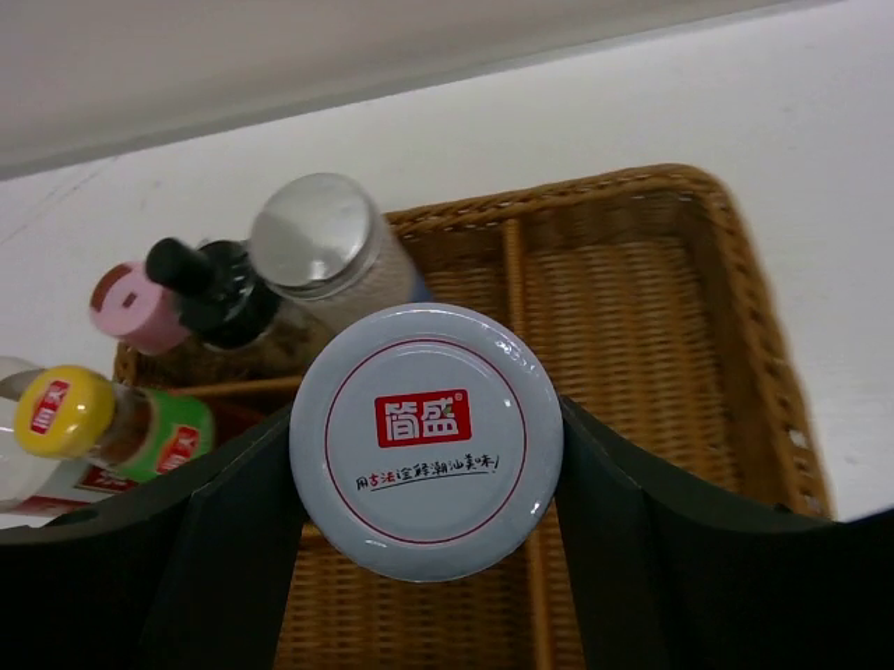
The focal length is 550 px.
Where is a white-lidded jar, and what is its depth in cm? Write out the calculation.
Position in the image: (426, 440)
Opposite edges: (426, 303), (426, 581)
Apparent span = 581 − 303 = 278 px
Real span ≈ 6.1 cm
Depth = focal length × real span ÷ apparent span = 550 × 6.1 ÷ 278 = 12.1 cm
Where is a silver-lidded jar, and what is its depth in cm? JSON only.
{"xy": [314, 237], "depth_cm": 23.6}
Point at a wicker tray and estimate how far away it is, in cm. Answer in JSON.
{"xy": [755, 279], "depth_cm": 27.7}
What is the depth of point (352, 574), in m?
0.326
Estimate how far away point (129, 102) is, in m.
0.530
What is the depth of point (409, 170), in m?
0.436
